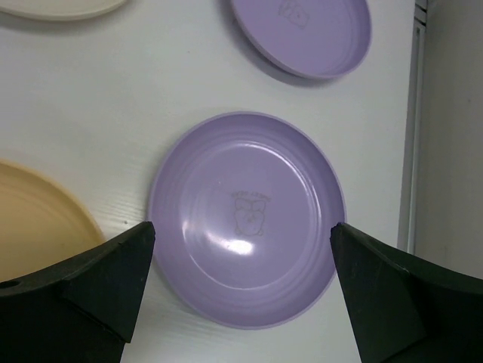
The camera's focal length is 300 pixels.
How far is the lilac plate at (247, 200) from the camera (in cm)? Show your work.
True size ~ 19.5 cm
Opposite edges: (224, 324), (265, 115)
Apparent size = sqrt((265 - 224)**2 + (324 - 115)**2) = 213 px
Distance from the camera = focal length * true size / apparent size = 300 * 19.5 / 213 = 27.5 cm
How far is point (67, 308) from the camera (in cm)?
7.6
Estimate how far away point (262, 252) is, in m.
0.291
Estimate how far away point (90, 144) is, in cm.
25.0
